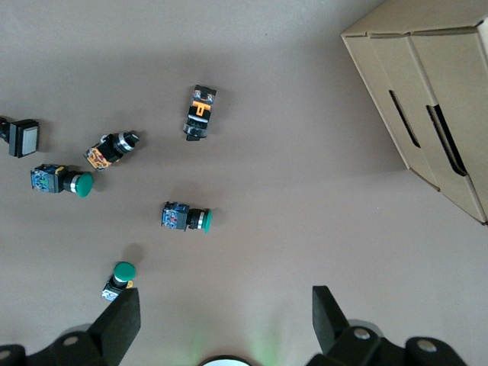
Should the hand be moved left or right to match up with the scattered push-buttons near column 187, row 218?
[A] left
[B] right
[A] left

